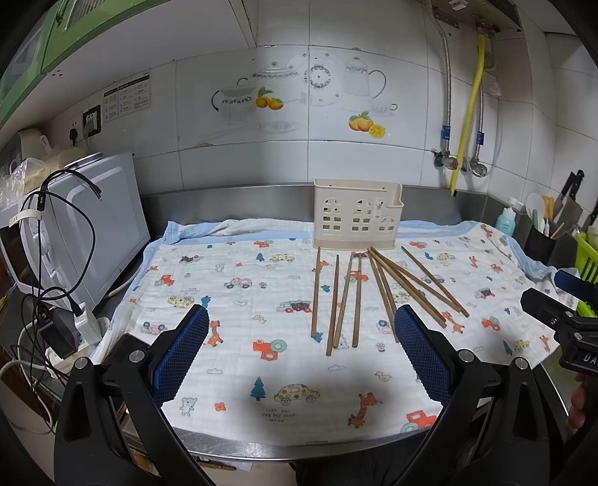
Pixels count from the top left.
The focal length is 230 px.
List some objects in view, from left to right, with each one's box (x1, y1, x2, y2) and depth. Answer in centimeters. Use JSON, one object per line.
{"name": "white patterned cloth", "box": [110, 222, 574, 446], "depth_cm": 24.6}
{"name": "beige plastic basket", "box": [314, 179, 404, 250], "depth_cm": 46.2}
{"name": "wooden chopstick", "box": [371, 248, 447, 328], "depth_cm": 33.5}

